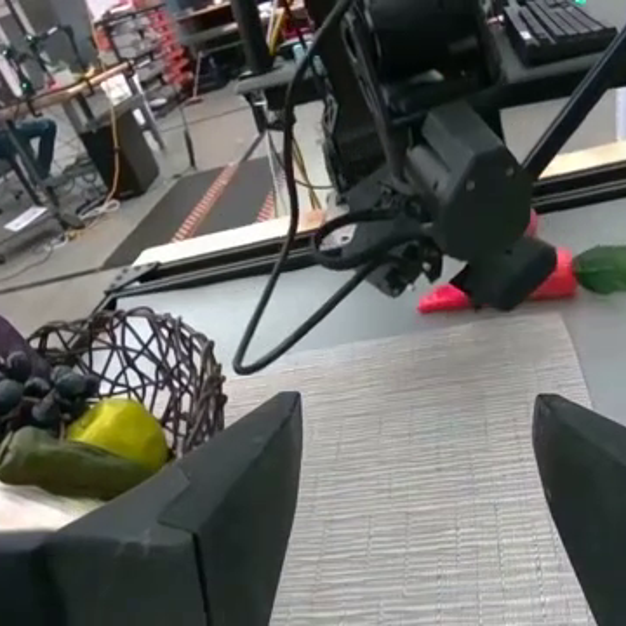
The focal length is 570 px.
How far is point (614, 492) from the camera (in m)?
0.077
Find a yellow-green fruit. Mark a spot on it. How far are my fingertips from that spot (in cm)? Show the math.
Where the fingertips would meet: at (420, 416), depth ~ 11.0 cm
Yellow-green fruit: at (117, 426), depth ~ 39.7 cm
Forward = object depth - fingertip depth = 39.7 - 11.0 = 28.7 cm
Right of the fingertips ~ -18.8 cm
Down from the fingertips ~ 5.8 cm
Straight-line distance = sqrt(forward**2 + right**2 + down**2) = sqrt(28.7**2 + (-18.8)**2 + 5.8**2) = 34.8 cm
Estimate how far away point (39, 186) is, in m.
3.782
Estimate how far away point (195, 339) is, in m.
0.394
